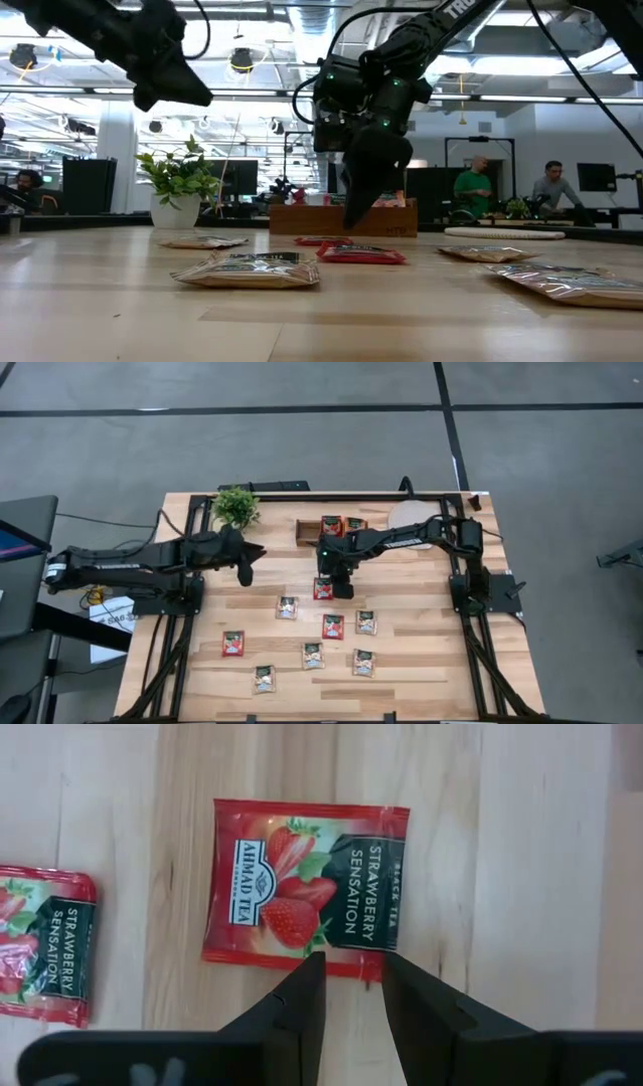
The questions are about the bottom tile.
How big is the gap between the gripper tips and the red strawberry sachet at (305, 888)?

35 millimetres.

